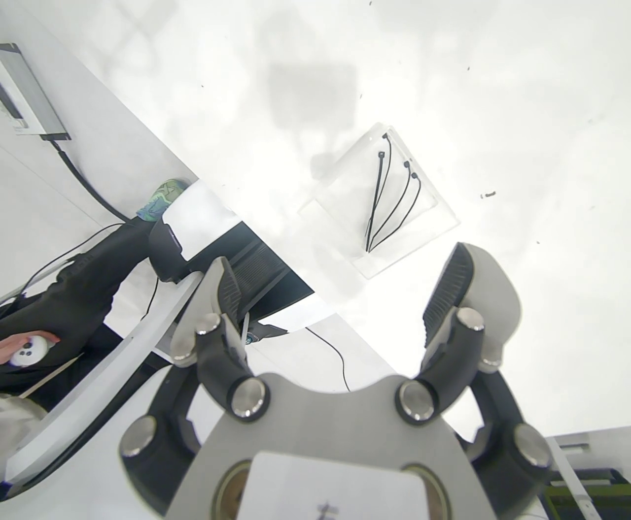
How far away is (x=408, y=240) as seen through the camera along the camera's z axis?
0.748 ft

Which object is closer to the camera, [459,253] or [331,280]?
[459,253]

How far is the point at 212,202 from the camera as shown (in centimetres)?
57.7

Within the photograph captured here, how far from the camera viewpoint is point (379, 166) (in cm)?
19.1

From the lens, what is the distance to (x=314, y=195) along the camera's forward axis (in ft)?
0.699

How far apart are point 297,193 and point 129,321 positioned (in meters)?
1.873

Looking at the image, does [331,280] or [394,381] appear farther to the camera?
[331,280]

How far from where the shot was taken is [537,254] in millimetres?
223

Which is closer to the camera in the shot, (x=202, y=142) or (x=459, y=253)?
(x=459, y=253)

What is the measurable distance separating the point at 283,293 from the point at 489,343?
2.314ft

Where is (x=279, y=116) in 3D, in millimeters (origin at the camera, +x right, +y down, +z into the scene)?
(-45, -105, 181)

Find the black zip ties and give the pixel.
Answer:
[377, 192]

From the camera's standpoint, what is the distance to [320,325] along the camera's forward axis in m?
1.318

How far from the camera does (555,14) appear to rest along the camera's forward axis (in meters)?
0.137

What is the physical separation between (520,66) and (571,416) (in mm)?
537

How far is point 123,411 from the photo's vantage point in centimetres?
28.5

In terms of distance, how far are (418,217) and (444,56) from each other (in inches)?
4.81

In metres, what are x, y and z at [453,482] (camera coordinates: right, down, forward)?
(0.025, 0.051, 0.046)
